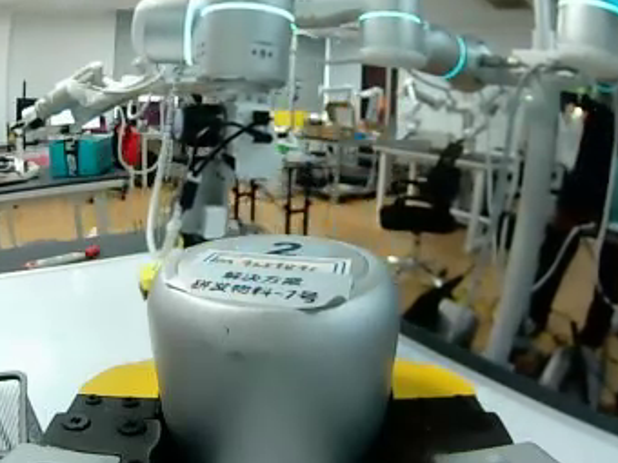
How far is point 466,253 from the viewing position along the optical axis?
297.2 centimetres

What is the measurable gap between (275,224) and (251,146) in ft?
10.01

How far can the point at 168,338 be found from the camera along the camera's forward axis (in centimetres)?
6.6

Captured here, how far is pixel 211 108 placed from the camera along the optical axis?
353 mm

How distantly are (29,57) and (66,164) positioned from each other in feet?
12.12

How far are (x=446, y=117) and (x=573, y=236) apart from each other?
10.180ft

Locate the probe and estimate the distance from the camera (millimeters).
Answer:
(269,384), 62 millimeters

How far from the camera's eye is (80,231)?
232.1cm

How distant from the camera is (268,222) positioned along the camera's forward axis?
3.44 metres

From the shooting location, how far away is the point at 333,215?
395.7 centimetres

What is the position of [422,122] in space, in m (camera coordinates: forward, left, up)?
(3.664, -1.160, 1.080)

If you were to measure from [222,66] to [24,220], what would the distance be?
3570 millimetres

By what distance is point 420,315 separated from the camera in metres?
1.22

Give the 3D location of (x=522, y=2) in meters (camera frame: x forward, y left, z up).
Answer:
(3.334, -2.513, 2.530)

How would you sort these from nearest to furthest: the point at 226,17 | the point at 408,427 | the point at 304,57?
the point at 408,427
the point at 226,17
the point at 304,57

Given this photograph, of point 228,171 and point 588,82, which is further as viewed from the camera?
point 588,82

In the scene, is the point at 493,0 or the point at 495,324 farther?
the point at 493,0

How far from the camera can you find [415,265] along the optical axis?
2.51m
